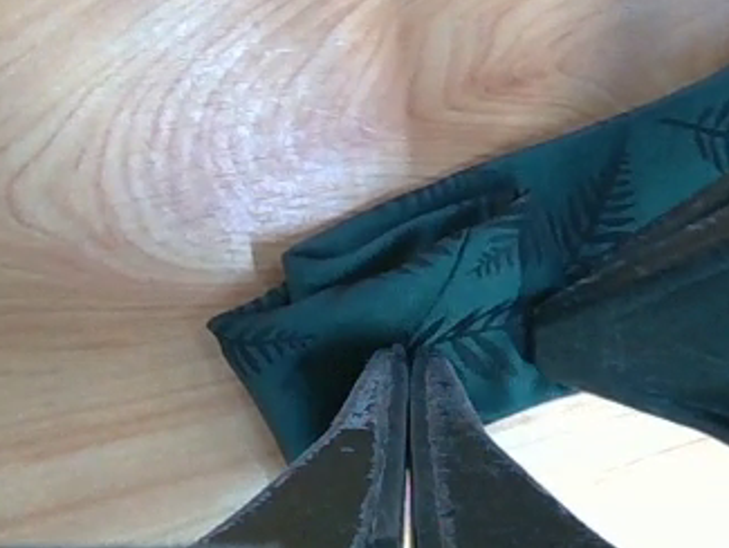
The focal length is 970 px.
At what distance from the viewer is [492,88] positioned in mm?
162

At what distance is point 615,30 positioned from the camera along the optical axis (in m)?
0.17

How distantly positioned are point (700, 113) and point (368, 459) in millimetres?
103

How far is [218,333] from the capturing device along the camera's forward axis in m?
0.15

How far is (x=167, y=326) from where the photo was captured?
0.15m

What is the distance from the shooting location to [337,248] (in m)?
0.15

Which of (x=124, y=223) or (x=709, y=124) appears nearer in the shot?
(x=124, y=223)

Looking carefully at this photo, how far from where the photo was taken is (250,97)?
5.71 inches

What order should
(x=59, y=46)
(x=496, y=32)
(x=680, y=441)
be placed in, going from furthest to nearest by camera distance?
1. (x=680, y=441)
2. (x=496, y=32)
3. (x=59, y=46)

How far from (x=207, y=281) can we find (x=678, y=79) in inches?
3.74

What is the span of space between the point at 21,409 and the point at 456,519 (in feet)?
0.26

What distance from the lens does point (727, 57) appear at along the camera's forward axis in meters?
0.18

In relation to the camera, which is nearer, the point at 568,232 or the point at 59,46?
the point at 59,46

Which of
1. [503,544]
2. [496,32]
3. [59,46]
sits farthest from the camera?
[496,32]

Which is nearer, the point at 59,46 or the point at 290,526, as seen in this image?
the point at 290,526

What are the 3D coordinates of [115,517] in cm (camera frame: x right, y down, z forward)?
(-3.7, 3.7, 15.0)

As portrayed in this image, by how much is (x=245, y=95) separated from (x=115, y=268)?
3.2 centimetres

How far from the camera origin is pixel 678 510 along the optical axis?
0.20 meters

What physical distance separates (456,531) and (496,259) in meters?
0.08

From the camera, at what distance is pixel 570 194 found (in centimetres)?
16.5

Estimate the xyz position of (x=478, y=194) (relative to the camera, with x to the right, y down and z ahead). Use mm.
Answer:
(19, -13, 160)

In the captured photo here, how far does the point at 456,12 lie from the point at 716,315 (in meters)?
0.07

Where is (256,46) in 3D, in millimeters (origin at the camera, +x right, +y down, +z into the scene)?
(-16, -34, 144)
